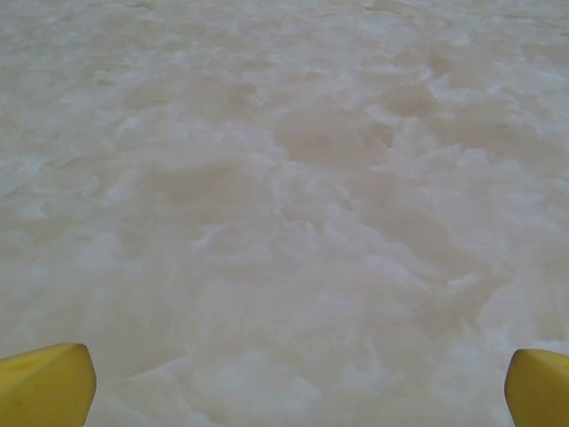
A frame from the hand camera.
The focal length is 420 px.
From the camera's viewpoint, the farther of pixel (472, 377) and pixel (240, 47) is pixel (240, 47).
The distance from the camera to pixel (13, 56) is 0.32 metres.
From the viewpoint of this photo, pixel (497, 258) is 0.19 metres away.
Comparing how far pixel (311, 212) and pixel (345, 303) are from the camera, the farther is pixel (311, 212).
